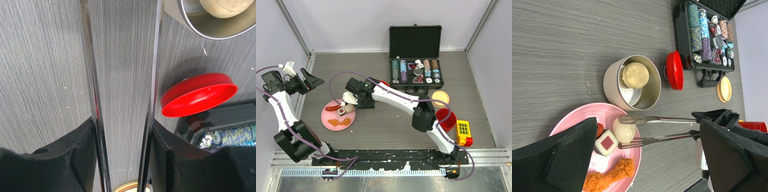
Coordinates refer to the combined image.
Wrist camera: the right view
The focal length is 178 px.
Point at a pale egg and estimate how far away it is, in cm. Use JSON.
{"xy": [623, 130], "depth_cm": 35.6}
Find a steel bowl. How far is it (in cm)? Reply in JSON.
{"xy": [612, 84], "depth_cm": 34.2}
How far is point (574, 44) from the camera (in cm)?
34.0
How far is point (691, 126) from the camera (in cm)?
58.7
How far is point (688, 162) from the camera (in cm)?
56.3
